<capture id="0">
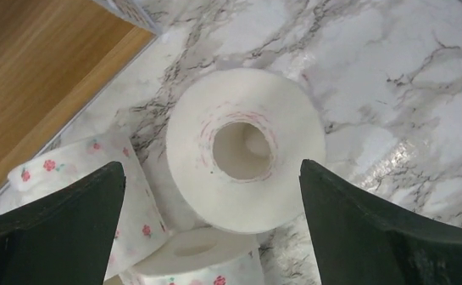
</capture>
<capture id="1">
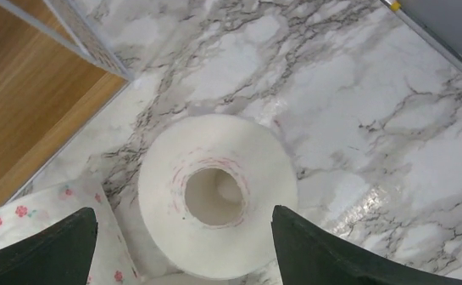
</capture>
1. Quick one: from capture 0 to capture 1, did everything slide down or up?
down
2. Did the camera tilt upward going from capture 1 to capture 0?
no
